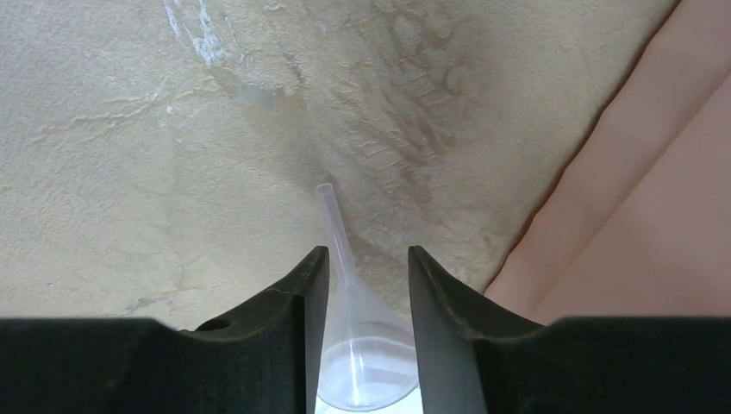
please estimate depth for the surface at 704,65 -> 12.0 cm
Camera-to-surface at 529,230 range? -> 19.5 cm
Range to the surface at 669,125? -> 12.8 cm
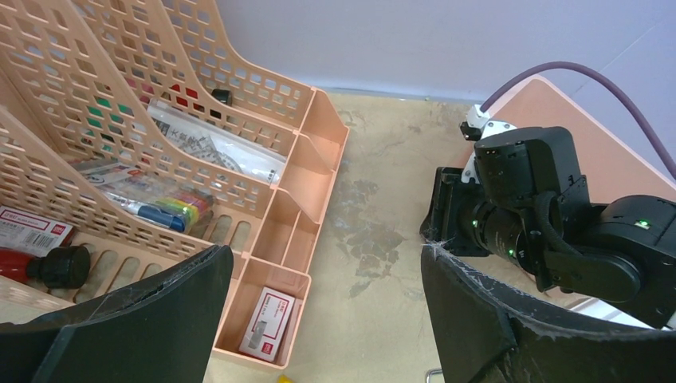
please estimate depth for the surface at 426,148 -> 57.9 cm
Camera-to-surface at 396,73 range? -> 60.2 cm
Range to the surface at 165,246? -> 34.6 cm
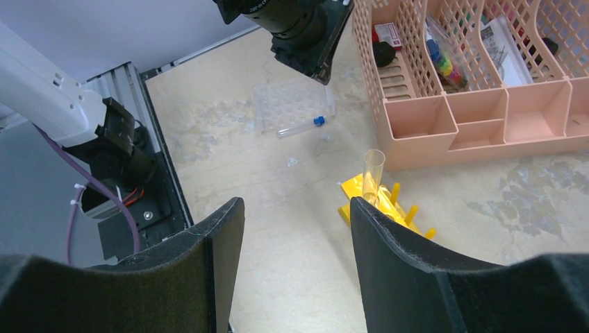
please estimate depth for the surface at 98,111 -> 37.5 cm
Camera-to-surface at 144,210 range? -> 46.7 cm
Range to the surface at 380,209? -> 34.1 cm
